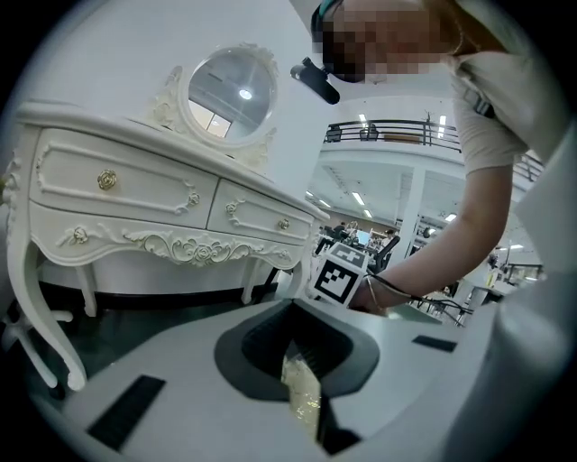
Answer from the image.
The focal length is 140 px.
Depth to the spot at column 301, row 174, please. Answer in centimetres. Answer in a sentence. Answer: The estimated depth of the spot at column 301, row 174 from the camera is 99.7 cm.
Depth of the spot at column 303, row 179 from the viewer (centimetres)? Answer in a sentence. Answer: In this image, the depth of the spot at column 303, row 179 is roughly 102.8 cm.
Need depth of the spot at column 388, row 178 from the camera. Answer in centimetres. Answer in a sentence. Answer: In this image, the depth of the spot at column 388, row 178 is roughly 277.9 cm.
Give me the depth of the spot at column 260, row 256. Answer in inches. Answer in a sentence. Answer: Along the camera's viewing axis, the spot at column 260, row 256 is 15.5 in out.
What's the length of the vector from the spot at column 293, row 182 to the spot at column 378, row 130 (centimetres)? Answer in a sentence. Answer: Taking depth into account, the spot at column 293, row 182 and the spot at column 378, row 130 are 324.8 cm apart.
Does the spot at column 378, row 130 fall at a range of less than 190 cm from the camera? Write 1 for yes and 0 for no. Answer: 0
